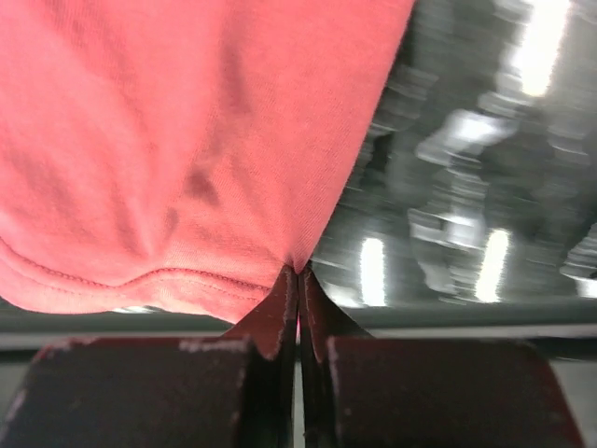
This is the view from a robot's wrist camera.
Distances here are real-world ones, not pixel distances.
Q: Determine the distance from pixel (403, 86) to pixel (501, 292).
A: About 9.9 centimeters
Q: Is it the case that pixel (308, 252) lies farther from the camera than pixel (461, 50)? Yes or no?
A: Yes
Q: Is it pixel (222, 274) or pixel (403, 86) that's closer to the camera?
A: Pixel (403, 86)
Q: closer one? pixel (428, 107) / pixel (501, 292)
A: Pixel (428, 107)
Q: i need the depth for pixel (330, 161)
A: About 11.7 centimeters
